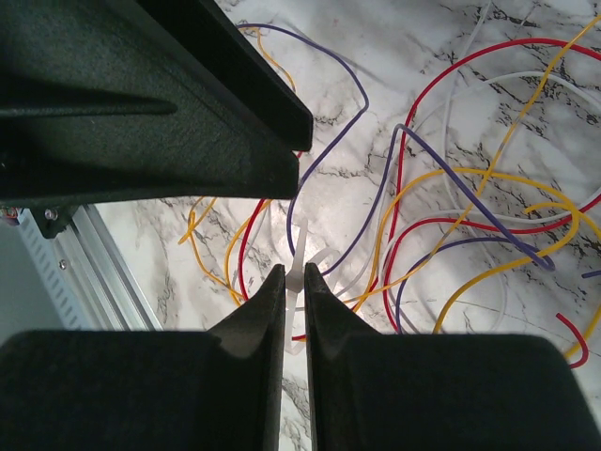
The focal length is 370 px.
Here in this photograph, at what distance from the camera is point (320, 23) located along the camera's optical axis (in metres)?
0.213

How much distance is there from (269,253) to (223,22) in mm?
160

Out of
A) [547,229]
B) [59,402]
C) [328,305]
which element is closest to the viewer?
[59,402]

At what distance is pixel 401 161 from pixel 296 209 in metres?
0.072

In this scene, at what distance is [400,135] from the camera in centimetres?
19.6

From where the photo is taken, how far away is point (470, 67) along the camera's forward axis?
0.178 m

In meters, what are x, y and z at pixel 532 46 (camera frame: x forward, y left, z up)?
(0.165, -0.104, 0.082)

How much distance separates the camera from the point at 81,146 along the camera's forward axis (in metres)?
0.092

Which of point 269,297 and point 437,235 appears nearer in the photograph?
point 269,297

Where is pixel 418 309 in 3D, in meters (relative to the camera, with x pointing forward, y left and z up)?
(0.199, -0.063, -0.044)

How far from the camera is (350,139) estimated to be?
8.25 inches

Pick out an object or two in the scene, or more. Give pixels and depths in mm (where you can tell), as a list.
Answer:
- desk (413, 56): 190 mm
- white zip tie (299, 246)

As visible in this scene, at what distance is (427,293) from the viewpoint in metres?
0.196

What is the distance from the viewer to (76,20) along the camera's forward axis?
0.074m

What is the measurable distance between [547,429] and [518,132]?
0.572ft

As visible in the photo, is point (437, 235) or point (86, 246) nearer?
point (437, 235)

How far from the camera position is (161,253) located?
293 millimetres

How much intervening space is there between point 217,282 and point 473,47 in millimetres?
212
